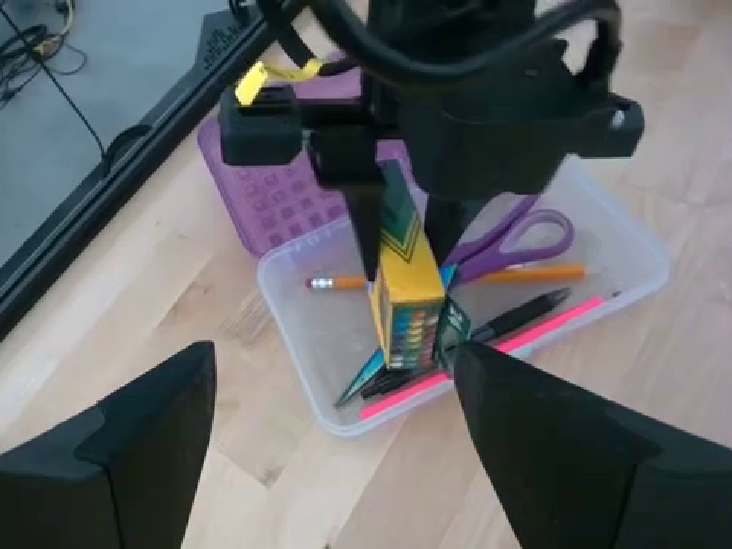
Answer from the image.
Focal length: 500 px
Operator: Which way, and how far, should the hand shift sideways to be centered on the pink pencil at (519, 339)? [millimetres]
Robot: Right by 124 millimeters
Operator: Would the gripper still be short of the yellow-green crayon box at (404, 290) after advancing 200 millimeters in the direction it points?
Robot: No
Operator: If the gripper moves 120 millimeters in the direction it points, is it still short of the pink pencil at (519, 339), or not?
Robot: Yes
Operator: Based on this wrist cam shot, is the case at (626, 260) left of where the TCP is now?
Robot: No
Operator: Looking at this frame, how far are the fingertips from the orange pencil at (534, 275)? [millimetres]
Robot: 250 millimeters
